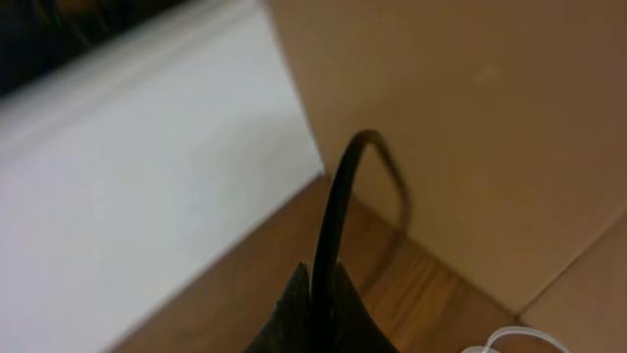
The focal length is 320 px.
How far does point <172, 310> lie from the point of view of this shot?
54.1 cm
